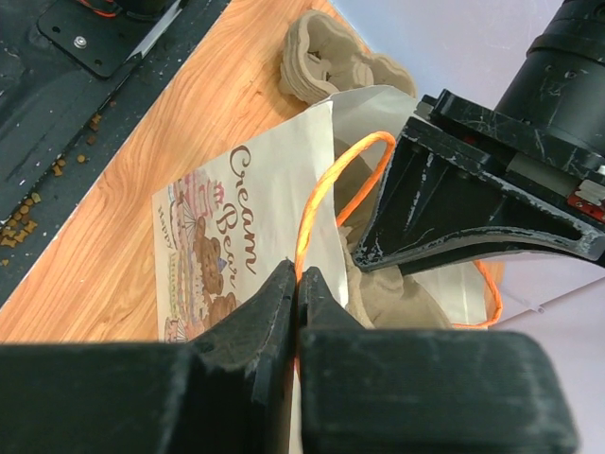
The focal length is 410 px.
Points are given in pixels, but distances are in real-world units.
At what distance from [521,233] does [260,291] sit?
108 millimetres

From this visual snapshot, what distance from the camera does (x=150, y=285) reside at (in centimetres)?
39.9

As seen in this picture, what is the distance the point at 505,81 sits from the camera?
2.214 feet

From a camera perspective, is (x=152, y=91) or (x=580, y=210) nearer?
(x=580, y=210)

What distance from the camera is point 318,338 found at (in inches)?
1.40

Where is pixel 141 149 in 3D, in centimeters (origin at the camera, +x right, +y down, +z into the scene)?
(-16.1, -7.7, 41.0)

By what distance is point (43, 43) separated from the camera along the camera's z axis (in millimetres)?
365

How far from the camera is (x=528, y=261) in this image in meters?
0.797

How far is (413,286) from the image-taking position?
0.256m

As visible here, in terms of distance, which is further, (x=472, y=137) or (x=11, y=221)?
(x=11, y=221)

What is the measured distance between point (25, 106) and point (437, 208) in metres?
0.355

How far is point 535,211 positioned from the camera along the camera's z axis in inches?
6.05

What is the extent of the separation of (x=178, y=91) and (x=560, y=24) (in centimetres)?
37.4

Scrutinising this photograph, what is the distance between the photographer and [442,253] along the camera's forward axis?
222 millimetres

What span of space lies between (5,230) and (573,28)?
1.359 ft

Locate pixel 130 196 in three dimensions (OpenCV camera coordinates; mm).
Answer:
(-167, -30, 399)

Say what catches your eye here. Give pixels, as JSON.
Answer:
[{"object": "printed paper bag", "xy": [221, 235]}, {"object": "pulp carrier", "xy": [397, 303]}]

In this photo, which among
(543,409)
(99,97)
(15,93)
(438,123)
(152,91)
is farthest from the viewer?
(152,91)
